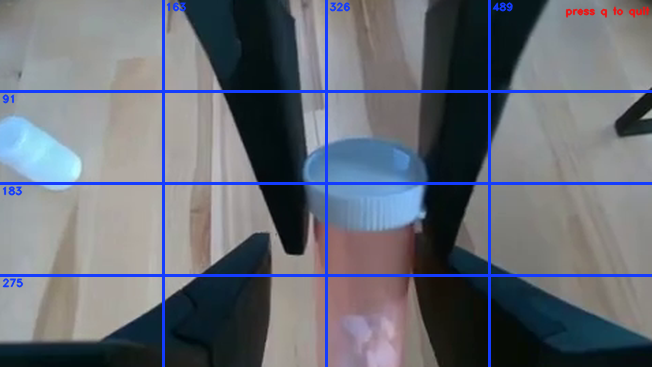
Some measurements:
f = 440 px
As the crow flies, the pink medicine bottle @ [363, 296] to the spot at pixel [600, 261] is 250 millimetres.
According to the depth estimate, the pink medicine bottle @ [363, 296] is 94 millimetres from the camera.
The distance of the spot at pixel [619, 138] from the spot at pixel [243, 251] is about 313 millimetres.
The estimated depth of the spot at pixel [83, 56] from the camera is 374 millimetres.
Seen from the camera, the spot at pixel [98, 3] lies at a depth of 397 millimetres.
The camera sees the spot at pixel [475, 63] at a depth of 80 millimetres.
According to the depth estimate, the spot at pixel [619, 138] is 311 millimetres from the camera.
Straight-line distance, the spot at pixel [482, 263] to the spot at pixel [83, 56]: 396 millimetres.
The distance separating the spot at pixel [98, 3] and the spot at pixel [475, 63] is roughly 424 millimetres.
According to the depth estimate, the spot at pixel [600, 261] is 282 millimetres from the camera.
